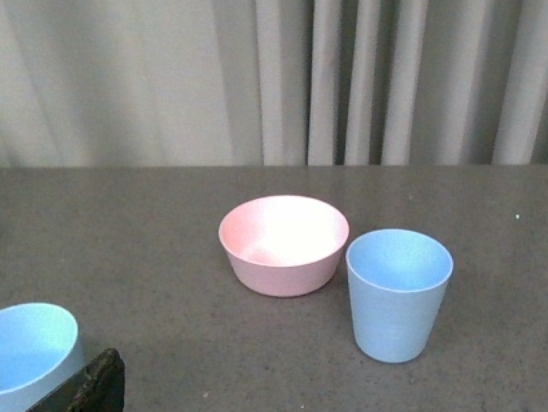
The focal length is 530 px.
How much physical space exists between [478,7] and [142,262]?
46.9 cm

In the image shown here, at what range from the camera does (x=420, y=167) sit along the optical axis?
71.3 centimetres

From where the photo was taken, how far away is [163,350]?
0.425m

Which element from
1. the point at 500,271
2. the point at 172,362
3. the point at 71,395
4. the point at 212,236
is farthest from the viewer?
the point at 212,236

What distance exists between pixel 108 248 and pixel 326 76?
320mm

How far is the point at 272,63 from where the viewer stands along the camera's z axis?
64.3 cm

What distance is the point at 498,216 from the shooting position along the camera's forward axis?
59.5 centimetres

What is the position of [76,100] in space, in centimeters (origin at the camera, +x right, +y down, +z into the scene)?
(-25.8, -13.7, 71.5)

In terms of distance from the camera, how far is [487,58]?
0.656m

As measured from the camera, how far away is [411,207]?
61.8cm

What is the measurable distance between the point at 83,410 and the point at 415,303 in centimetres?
30.9

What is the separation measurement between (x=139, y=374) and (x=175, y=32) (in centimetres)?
41.3

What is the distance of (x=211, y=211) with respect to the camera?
2.044 feet

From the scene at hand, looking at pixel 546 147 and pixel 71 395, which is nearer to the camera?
pixel 71 395

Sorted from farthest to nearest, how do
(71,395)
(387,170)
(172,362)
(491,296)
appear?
(387,170) > (491,296) > (172,362) > (71,395)

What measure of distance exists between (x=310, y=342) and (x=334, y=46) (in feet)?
1.173

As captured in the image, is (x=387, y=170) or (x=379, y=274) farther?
(x=387, y=170)

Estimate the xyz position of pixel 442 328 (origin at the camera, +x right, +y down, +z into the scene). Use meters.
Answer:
(0.142, 0.103, 0.436)

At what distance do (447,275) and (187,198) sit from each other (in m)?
0.367

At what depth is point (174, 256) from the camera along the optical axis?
54.2cm

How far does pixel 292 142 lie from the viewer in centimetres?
70.6

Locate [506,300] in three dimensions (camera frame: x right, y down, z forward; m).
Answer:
(0.209, 0.085, 0.465)

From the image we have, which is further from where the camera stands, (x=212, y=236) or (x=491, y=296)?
(x=212, y=236)
